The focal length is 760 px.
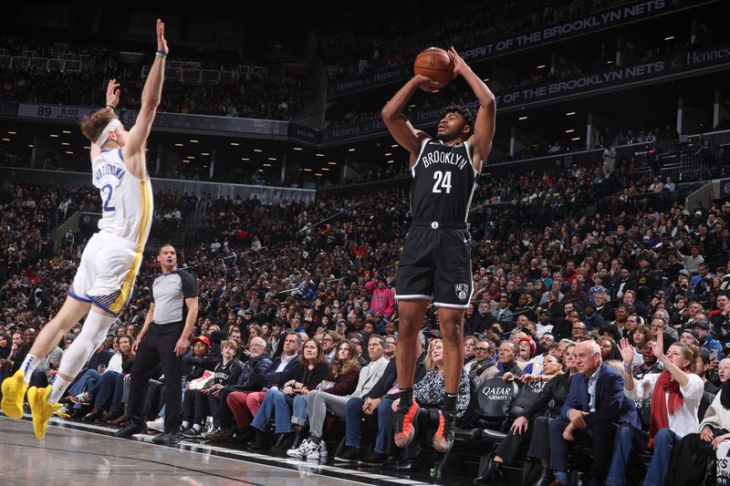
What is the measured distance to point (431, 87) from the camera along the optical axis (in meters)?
4.93

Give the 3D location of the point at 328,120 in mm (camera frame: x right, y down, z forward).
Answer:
(-1812, -6148, 38344)

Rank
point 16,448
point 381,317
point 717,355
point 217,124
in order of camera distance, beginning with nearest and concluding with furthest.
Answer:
1. point 16,448
2. point 717,355
3. point 381,317
4. point 217,124

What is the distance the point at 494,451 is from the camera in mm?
7434

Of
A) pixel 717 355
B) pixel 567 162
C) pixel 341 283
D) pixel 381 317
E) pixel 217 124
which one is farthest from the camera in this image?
pixel 217 124

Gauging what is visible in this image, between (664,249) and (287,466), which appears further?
(664,249)

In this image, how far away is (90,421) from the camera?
10578mm

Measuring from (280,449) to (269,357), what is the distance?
1.69 m

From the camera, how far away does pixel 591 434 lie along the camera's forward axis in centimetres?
683

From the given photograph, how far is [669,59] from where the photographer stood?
24531 mm

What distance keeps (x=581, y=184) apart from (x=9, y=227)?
69.2 feet

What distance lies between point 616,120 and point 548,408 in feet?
79.1

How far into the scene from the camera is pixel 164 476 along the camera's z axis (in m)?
5.94

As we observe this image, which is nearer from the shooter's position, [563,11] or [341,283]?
[341,283]

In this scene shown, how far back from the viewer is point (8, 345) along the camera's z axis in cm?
1470

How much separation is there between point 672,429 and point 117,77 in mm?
36523

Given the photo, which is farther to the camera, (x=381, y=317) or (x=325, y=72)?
(x=325, y=72)

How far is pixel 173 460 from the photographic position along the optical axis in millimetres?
6891

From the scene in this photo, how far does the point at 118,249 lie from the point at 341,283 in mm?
13928

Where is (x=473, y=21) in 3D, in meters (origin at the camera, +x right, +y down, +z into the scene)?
(4.82, -9.89, 34.00)

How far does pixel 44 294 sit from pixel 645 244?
17619mm

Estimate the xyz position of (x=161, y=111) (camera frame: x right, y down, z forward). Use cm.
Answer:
(-950, -615, 3569)

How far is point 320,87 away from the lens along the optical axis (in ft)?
131
